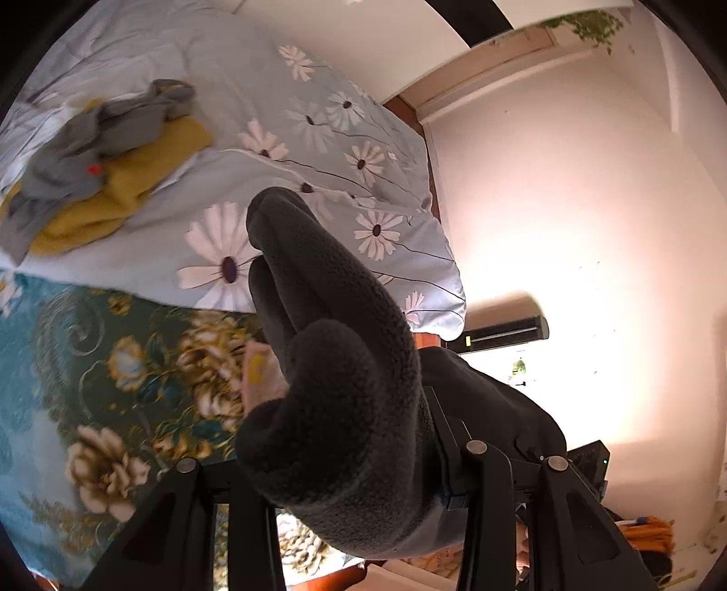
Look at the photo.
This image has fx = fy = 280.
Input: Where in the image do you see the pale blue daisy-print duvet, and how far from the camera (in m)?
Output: [273, 114], 0.601 m
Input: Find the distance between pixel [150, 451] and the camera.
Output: 0.304 m
